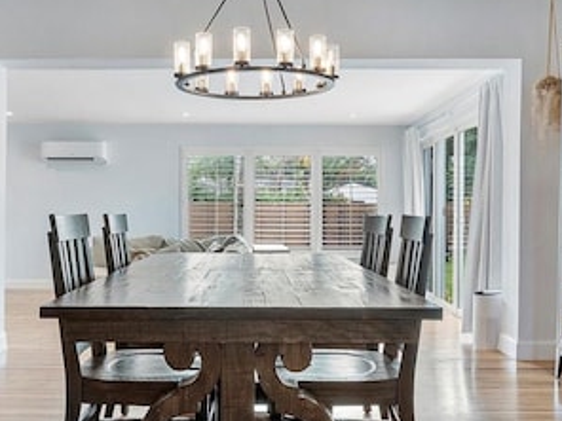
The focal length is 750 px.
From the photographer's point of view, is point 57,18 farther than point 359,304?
Yes

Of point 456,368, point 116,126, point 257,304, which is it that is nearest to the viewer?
point 257,304

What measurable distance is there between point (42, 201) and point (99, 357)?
7.62 metres

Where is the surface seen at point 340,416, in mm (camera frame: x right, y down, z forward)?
(288, 1007, 3693)

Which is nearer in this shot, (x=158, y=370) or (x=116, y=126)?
(x=158, y=370)

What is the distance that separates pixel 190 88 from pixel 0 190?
2.15 m

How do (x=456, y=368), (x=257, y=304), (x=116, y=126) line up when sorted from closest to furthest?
(x=257, y=304) < (x=456, y=368) < (x=116, y=126)

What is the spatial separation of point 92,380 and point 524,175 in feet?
11.6

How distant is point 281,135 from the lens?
10336 mm

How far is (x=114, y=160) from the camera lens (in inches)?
394

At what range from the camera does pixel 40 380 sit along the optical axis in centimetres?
420

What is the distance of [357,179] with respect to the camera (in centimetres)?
1046

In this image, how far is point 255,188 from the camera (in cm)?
1031

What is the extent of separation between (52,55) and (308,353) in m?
3.43

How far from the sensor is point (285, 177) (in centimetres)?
1039

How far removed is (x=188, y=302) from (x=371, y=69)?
3.25 m

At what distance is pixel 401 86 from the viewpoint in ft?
23.5

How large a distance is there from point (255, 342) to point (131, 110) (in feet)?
23.3

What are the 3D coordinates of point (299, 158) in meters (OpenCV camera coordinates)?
(0.24, -0.72, 10.38)

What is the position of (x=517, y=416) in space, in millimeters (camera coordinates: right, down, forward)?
(1105, 968, 3591)

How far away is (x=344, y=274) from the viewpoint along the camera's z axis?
120 inches

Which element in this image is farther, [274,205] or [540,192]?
[274,205]

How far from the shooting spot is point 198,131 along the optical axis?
10.2 m
